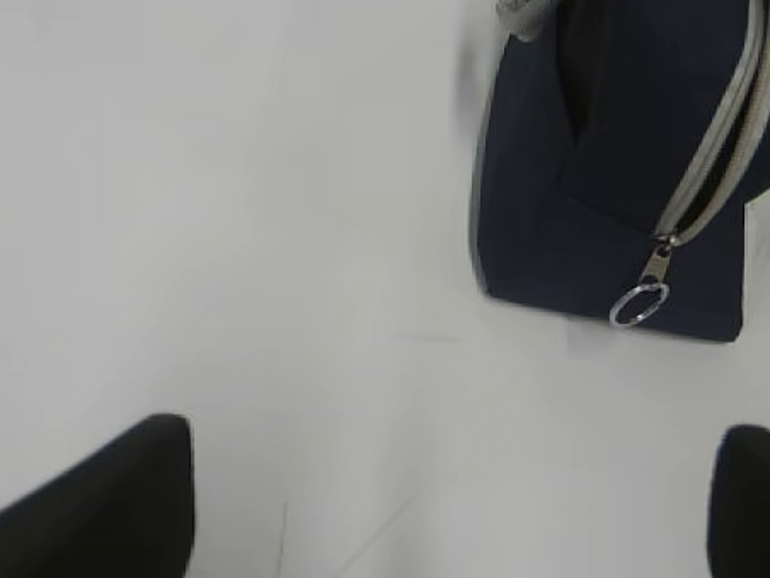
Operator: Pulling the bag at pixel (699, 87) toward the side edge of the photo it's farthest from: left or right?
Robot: left
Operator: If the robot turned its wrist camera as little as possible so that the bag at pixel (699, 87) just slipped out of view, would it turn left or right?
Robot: left
